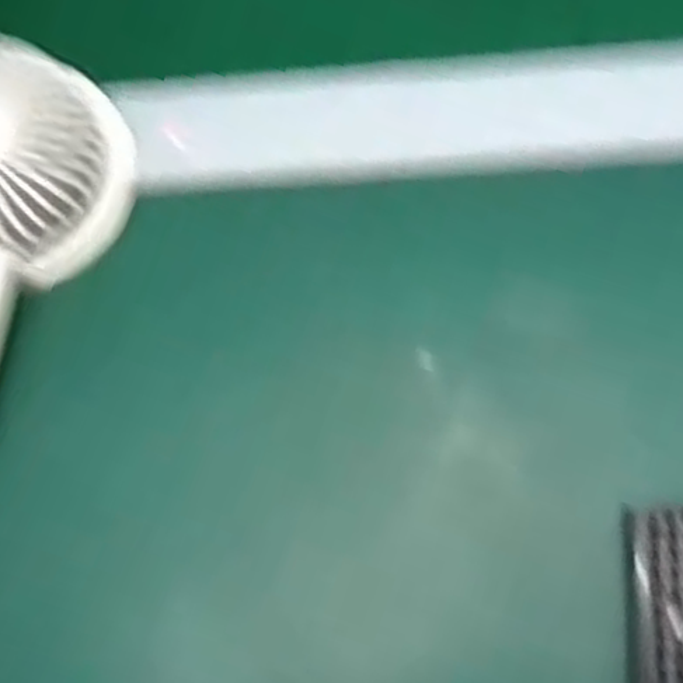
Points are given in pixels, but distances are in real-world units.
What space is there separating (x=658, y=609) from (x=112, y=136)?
258 millimetres

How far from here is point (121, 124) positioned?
39.1 cm

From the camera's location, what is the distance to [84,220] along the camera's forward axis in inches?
15.33

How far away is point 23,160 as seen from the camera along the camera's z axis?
362 millimetres

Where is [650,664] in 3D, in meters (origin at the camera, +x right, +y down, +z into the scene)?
(0.100, 0.102, 0.327)

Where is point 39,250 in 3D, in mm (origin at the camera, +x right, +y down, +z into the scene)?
(-109, -35, 384)

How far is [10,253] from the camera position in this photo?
0.37 meters

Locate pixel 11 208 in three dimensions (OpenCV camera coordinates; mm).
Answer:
(-113, -48, 365)

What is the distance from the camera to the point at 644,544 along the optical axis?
335mm

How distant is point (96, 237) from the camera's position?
395 millimetres

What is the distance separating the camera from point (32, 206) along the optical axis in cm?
37.0

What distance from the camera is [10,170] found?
36.2 cm

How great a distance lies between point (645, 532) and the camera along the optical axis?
0.34 meters
